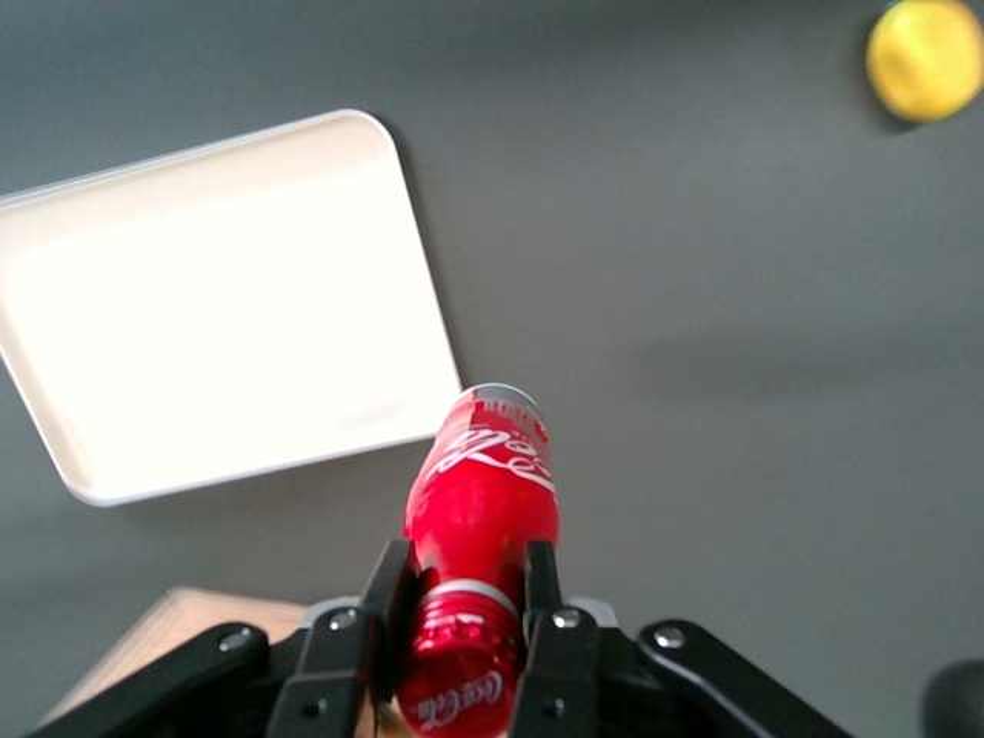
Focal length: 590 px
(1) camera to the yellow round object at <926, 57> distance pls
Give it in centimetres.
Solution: 38.5
